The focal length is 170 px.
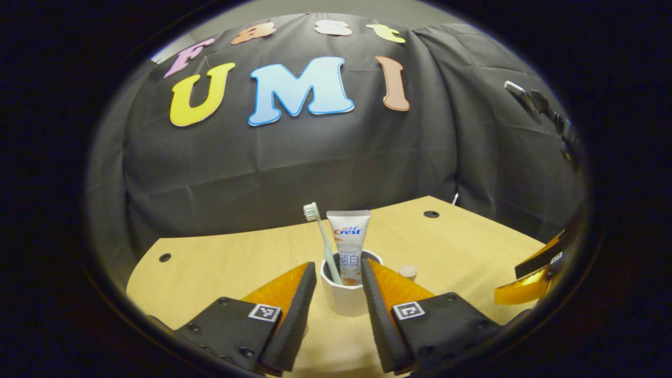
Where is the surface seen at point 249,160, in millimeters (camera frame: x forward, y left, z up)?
(570, 332, 146)

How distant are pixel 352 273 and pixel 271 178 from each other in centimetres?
52.7

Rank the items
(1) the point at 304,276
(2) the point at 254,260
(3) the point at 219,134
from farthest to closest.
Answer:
(3) the point at 219,134, (2) the point at 254,260, (1) the point at 304,276

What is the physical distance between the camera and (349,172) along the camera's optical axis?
679 millimetres

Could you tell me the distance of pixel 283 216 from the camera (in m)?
0.649

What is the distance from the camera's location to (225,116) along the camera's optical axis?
500 mm

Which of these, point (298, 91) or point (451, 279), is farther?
point (298, 91)

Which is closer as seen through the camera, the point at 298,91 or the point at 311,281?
the point at 311,281

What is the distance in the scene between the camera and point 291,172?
61.9cm

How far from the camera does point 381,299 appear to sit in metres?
0.080

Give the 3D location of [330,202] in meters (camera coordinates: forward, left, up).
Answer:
(0.685, 0.024, -0.038)

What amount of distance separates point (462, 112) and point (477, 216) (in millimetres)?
668

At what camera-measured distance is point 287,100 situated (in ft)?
1.816

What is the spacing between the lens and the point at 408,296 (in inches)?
3.07

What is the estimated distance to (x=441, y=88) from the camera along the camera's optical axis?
25.88 inches

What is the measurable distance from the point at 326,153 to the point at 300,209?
0.900 feet

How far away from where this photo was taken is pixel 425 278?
28.4cm

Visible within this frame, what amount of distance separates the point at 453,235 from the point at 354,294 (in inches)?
16.09

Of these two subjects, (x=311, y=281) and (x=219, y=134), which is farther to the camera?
(x=219, y=134)

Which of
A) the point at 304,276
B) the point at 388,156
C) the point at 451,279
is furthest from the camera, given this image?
the point at 388,156

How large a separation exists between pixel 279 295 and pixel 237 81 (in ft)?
2.727

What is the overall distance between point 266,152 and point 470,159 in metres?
1.020

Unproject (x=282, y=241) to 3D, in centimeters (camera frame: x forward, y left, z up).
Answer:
(47.6, 16.5, -16.5)
